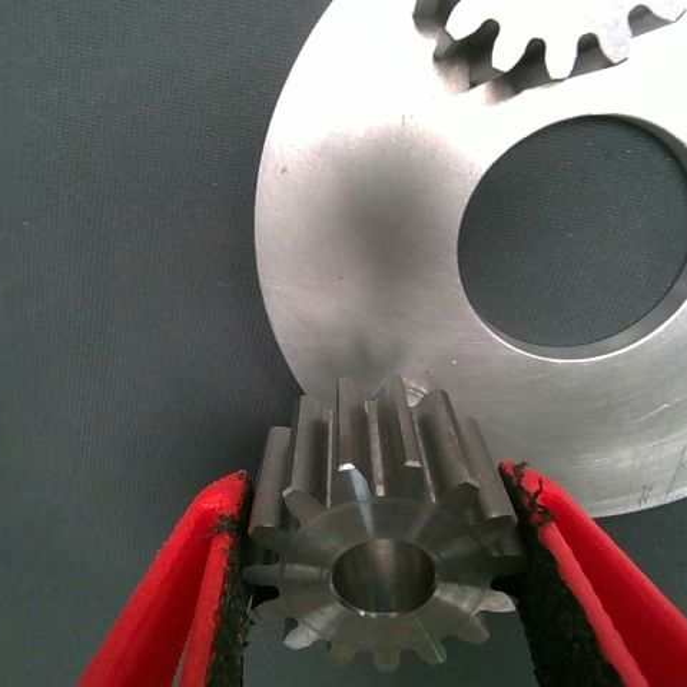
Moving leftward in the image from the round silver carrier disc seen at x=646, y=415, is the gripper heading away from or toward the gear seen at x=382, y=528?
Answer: Toward
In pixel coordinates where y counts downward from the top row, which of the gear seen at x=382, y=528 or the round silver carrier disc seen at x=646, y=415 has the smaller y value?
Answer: The round silver carrier disc
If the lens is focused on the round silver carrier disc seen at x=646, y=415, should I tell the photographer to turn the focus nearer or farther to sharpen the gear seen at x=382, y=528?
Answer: Nearer
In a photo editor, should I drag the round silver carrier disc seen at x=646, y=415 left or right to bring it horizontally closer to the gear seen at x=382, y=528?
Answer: Left
